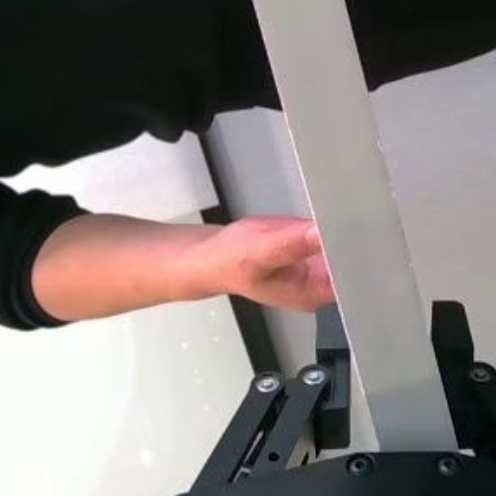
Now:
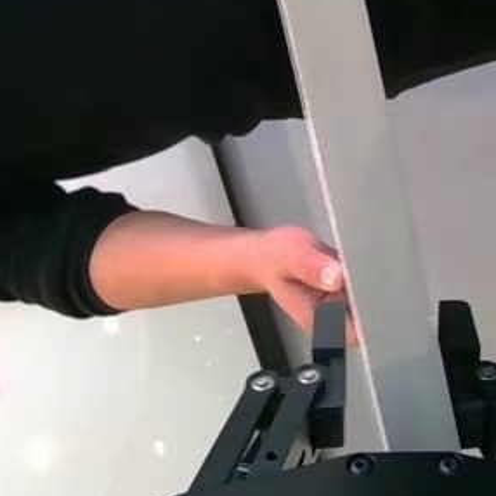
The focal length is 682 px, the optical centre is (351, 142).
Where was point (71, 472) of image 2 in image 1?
[62, 445]
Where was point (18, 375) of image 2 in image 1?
[10, 351]
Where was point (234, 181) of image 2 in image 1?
[217, 164]
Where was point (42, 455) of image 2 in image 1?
[33, 429]
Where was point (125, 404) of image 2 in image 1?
[113, 379]
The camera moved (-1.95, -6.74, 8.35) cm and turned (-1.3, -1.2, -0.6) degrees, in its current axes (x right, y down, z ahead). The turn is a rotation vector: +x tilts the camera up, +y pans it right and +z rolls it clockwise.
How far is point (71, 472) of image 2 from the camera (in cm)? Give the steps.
Same point in image 1: (62, 445)
Lens distortion: small
Without the rotation = (62, 445) rotated by (1.3, 1.2, 0.6) degrees = (78, 421)
Parallax in y = 421 - 472 = -51 px
Pixels from centre = 421 - 142 = 279 px
Depth = (focal length * move down - pixels from centre * move ahead) / parallax = (682 * (-6.74) - 279 * 8.35) / (-51) = (-4596.68 - 2329.65) / (-51) = -6926.33 / (-51) = 135.8 cm
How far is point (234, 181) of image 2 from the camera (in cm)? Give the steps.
Same point in image 1: (217, 164)
Lens distortion: small
Without the rotation = (217, 164) rotated by (1.3, 1.2, 0.6) degrees = (232, 147)
Parallax in y = 147 - 181 = -34 px
Pixels from centre = 147 - 142 = 5 px
Depth = (focal length * move down - pixels from centre * move ahead) / parallax = (682 * (-6.74) - 5 * 8.35) / (-34) = (-4596.68 - 41.75) / (-34) = -4638.43 / (-34) = 136.4 cm
